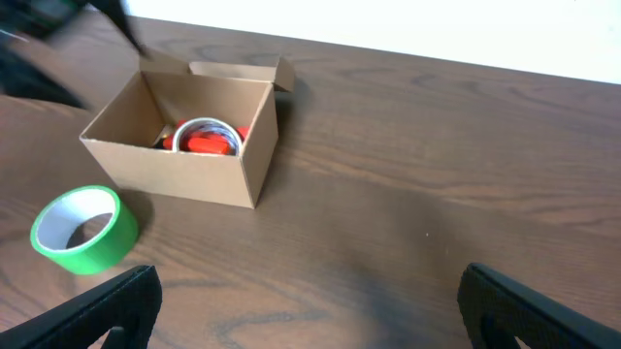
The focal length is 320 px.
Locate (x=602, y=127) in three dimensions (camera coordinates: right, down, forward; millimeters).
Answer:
(465, -72, 492)

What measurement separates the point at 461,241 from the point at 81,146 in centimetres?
55.1

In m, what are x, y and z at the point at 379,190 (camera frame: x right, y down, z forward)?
(0.096, 0.023, 0.420)

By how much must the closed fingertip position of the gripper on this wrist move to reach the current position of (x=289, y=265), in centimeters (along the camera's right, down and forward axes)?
(-2.0, 6.9, 26.1)

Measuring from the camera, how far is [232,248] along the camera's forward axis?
36.9 cm

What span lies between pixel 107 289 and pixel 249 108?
38.5 cm

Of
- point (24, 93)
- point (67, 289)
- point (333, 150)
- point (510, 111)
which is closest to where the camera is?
point (24, 93)

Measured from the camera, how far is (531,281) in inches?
13.42

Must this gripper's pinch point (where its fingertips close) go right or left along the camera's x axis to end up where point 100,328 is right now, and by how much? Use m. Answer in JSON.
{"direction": "left", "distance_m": 0.049}

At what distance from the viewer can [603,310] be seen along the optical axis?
0.322 meters

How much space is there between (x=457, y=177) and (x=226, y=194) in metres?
0.309

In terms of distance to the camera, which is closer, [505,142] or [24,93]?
[24,93]

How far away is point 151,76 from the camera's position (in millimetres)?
434

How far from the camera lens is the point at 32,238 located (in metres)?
0.321

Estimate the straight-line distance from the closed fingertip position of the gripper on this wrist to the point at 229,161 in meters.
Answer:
0.248

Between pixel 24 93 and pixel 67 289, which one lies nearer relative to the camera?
pixel 24 93

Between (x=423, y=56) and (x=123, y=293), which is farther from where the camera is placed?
(x=423, y=56)

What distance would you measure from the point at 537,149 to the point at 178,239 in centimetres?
51.8

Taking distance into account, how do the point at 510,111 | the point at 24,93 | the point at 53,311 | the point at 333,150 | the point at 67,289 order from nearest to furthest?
the point at 53,311 < the point at 24,93 < the point at 67,289 < the point at 333,150 < the point at 510,111

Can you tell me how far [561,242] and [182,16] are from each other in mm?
827

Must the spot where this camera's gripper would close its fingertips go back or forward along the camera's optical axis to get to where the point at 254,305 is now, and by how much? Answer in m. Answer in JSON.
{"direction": "forward", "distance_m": 0.233}

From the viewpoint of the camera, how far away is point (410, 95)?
0.550 metres

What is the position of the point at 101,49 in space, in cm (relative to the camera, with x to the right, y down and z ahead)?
(-43.3, -25.9, 65.5)

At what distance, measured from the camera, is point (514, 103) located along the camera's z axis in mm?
533

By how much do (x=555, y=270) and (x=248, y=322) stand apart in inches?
13.42

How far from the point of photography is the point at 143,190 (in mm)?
421

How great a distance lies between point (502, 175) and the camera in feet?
1.424
